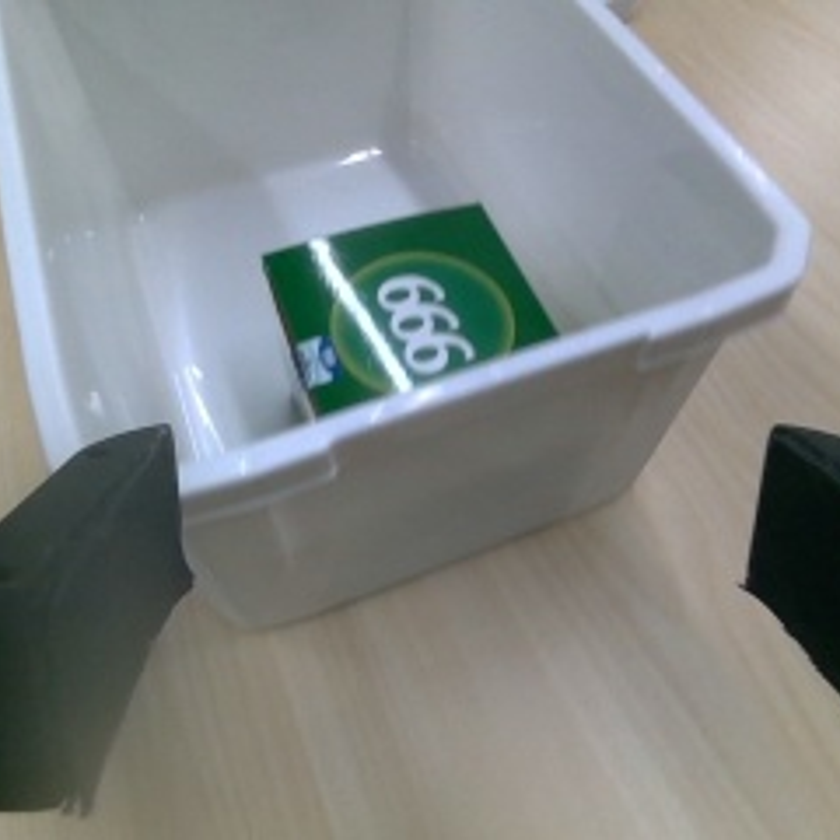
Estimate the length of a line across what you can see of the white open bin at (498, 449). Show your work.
Actual span ≈ 17.0 cm
Opposite edges: (19, 315), (768, 315)
Span in pixels = 768 − 19 = 749 px
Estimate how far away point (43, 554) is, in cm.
7.0
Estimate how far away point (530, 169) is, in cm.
28.0
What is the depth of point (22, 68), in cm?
23.4
